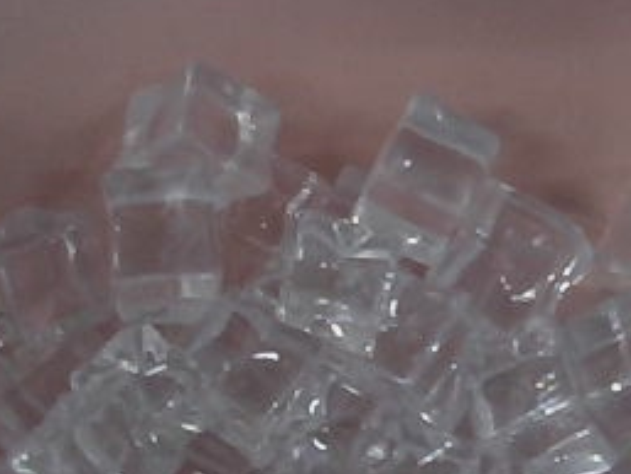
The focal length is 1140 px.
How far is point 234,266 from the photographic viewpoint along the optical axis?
8.49 inches

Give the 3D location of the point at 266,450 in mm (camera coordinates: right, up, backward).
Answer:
(-8, -35, -188)

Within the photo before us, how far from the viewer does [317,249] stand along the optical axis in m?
0.211

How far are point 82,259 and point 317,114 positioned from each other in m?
0.058

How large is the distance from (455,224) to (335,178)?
3.9 cm

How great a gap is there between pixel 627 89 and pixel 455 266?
50mm

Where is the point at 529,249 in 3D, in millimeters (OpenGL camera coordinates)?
(40, -2, -212)

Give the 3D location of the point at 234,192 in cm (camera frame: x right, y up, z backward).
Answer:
(-1.5, 0.8, -22.1)

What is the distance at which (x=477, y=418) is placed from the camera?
0.188 m

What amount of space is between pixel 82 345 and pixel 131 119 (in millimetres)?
48

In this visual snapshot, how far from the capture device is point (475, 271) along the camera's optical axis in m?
0.211

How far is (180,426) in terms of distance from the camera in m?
0.189

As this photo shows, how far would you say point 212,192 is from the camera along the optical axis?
0.219 m

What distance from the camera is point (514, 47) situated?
23.0cm

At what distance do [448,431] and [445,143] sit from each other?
0.059 m

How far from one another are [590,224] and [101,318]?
3.87 inches

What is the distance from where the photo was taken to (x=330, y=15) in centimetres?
23.3

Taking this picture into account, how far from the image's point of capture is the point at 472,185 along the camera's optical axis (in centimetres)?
21.6
